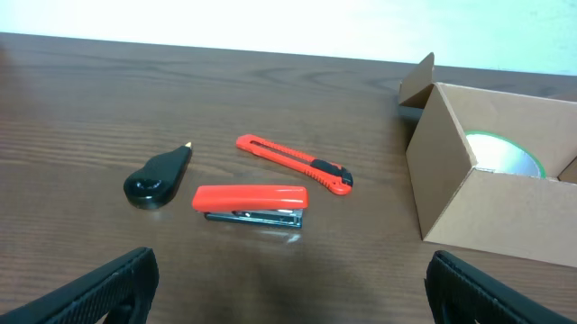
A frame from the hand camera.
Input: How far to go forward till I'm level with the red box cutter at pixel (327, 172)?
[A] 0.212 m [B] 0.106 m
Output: [A]
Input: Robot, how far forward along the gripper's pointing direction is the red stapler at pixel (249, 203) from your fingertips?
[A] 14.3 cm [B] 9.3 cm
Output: [A]
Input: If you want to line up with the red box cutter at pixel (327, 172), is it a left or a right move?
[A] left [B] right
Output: [B]
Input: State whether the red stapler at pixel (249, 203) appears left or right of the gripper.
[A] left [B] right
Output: [A]
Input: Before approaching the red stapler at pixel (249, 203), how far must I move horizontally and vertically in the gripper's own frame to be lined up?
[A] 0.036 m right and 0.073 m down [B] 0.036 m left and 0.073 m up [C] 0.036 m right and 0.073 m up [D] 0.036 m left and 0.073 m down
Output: [D]
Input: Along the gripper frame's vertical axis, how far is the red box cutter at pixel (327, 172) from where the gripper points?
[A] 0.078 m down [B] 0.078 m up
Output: [A]
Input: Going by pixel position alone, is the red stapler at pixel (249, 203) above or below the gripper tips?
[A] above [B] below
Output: [A]
